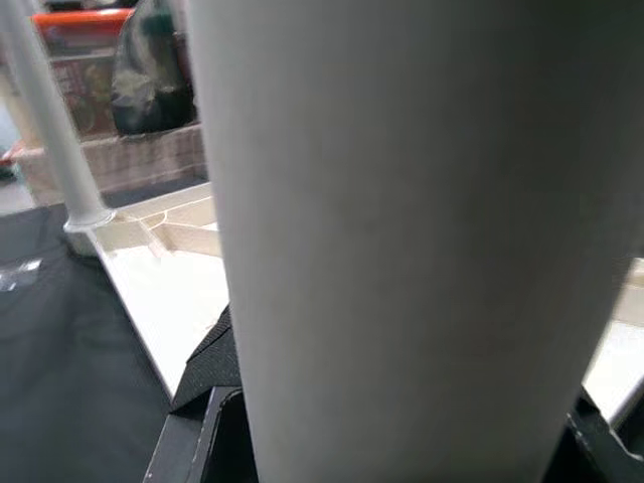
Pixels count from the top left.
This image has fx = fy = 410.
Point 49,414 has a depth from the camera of 11 in.
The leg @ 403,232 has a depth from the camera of 2 in.
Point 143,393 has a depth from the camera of 11 in.
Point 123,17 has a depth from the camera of 37 in.
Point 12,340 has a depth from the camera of 13 in.
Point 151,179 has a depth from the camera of 42 in.
